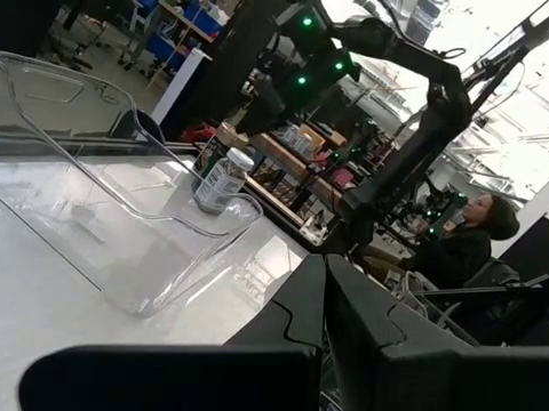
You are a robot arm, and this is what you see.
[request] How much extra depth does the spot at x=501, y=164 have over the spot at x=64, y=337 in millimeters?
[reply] 4004 mm
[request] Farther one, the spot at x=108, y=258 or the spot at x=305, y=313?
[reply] the spot at x=108, y=258
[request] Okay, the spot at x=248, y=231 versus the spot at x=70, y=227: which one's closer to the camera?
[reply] the spot at x=70, y=227
